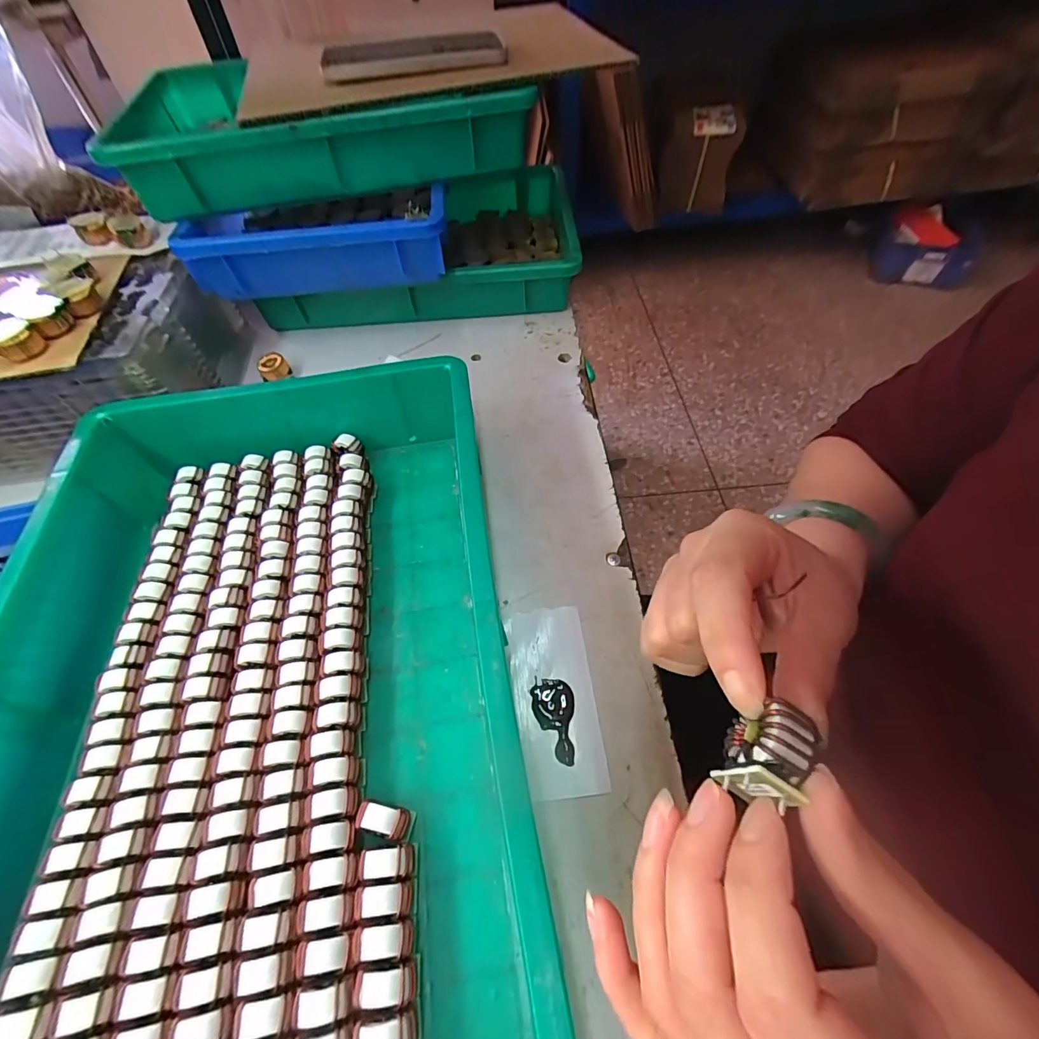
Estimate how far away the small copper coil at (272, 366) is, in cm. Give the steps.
Edge pixels: (258, 373), (287, 360)
Physical size ≈ 3.2 cm
Apparent size = √((287 - 258)² + (373 - 360)²) = 32 px
Focal length ≈ 470 px
Distance from the camera = focal length × physical size / apparent size = 470 × 3.2 / 32 = 47.0 cm
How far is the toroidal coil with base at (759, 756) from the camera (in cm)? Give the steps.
Edge pixels: (786, 701), (740, 811)
Physical size ≈ 3.2 cm
Apparent size = √((786 - 740)² + (811 - 701)²) = 119 px
Distance from the camera = focal length × physical size / apparent size = 470 × 3.2 / 119 = 12.6 cm
